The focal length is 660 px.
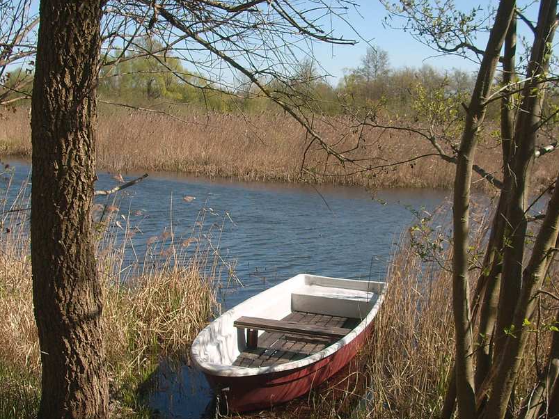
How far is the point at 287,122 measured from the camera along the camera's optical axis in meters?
14.0

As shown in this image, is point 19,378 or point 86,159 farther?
point 19,378

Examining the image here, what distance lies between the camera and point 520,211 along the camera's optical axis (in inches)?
102

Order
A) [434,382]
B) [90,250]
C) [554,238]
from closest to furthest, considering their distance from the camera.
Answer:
1. [554,238]
2. [90,250]
3. [434,382]

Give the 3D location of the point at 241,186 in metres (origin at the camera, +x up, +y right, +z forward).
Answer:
(0.52, -0.86, 14.81)

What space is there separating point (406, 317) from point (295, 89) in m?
2.56

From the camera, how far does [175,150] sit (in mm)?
15911

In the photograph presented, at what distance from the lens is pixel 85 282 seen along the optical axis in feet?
9.23

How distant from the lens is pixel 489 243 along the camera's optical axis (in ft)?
9.38

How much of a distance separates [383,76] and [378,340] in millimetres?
2419

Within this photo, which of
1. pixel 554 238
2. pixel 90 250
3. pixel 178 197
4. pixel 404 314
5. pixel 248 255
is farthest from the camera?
pixel 178 197

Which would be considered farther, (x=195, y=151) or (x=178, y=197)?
(x=195, y=151)

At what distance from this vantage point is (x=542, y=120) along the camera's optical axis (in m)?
2.52

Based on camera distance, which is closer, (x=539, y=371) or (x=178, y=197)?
(x=539, y=371)

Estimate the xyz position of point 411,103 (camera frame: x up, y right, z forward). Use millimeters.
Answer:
(569, 710, 3511)

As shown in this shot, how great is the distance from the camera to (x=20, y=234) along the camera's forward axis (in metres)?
6.72

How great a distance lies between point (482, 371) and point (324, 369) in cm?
240

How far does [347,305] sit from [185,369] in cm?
180

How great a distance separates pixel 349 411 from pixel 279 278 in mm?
3805

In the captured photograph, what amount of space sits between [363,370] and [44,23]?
13.6ft

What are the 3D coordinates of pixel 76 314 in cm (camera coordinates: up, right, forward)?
(-45, -86, 281)

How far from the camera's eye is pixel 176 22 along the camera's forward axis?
3.10 m

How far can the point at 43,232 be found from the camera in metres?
2.72
